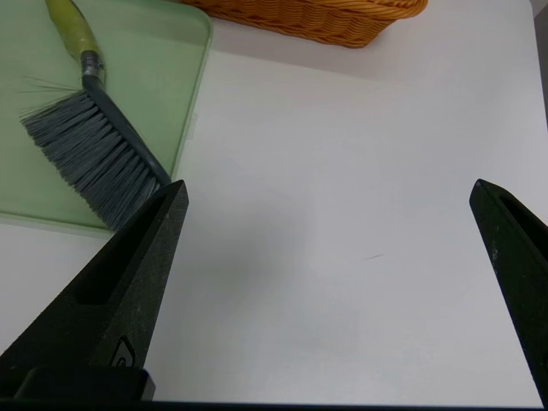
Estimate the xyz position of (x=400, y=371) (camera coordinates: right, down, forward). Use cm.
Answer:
(11.1, 14.6, 31.7)

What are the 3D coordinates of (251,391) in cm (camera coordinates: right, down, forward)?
(-1.8, 15.3, 30.4)

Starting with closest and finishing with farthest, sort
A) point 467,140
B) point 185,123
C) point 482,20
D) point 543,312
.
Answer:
point 543,312 → point 185,123 → point 467,140 → point 482,20

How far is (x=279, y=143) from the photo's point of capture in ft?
1.261

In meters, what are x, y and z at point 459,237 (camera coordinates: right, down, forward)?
(0.189, 0.033, 0.365)

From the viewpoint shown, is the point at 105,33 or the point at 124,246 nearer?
the point at 124,246

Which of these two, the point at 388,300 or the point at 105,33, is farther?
the point at 105,33

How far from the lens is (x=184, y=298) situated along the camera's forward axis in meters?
0.325

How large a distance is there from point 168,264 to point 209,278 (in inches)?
9.23

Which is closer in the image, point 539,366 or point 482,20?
point 539,366

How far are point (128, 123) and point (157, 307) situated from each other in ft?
0.866

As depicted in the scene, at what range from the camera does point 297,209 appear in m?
0.361

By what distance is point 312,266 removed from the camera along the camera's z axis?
0.344 meters

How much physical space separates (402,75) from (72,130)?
0.351 metres

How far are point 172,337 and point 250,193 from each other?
0.480ft

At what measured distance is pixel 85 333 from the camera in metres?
0.068

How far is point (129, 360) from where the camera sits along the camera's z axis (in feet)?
0.258

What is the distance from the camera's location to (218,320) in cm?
32.1

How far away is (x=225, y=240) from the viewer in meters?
0.346

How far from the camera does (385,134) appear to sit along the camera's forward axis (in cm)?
39.9

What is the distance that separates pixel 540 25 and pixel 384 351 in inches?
32.20

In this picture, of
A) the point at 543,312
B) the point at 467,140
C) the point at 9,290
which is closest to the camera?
the point at 543,312

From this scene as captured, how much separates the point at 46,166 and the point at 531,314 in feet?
1.268
